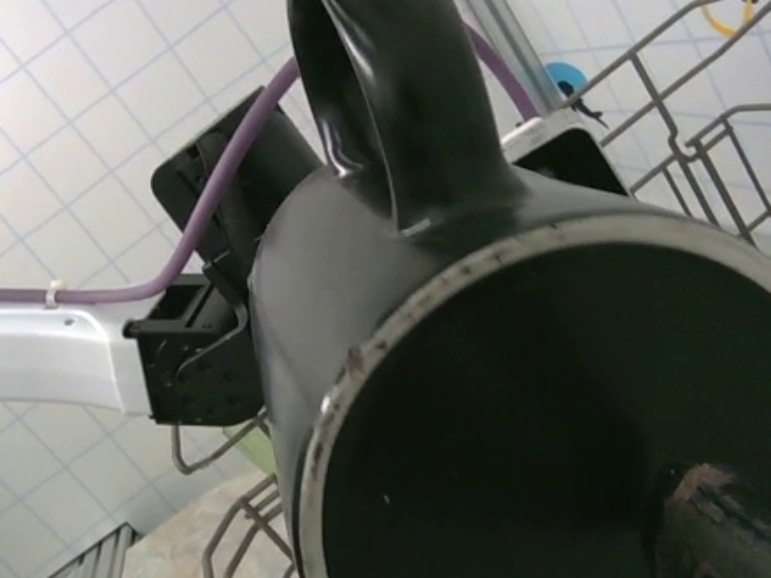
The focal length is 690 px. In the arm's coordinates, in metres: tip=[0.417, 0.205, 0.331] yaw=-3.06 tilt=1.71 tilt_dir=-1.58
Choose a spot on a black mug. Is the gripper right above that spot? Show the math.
Black mug: at (493, 340)
Spot straight below the gripper: (310, 503)
Offset right in the picture ≈ 0.033 m
Offset up in the picture ≈ -0.003 m
Picture right, in the arm's axes = (cos(yaw), sin(yaw)) = (cos(-3.06), sin(-3.06)) = (-0.997, -0.082)
Picture up, in the arm's axes = (-sin(yaw), cos(yaw)) = (0.082, -0.997)
Move = offset right × picture right + offset up × picture up = 0.033 × (-0.997, -0.082) + (-0.003) × (0.082, -0.997) = (-0.033, 0.000) m
Target = tip + move = (0.417, 0.205) + (-0.033, 0.000) = (0.384, 0.205) m
Length of the move = √((-0.033)² + 0.000²) = 0.033 m
Lined up (within 0.02 m)? 0.033 ≥ 0.02, so no
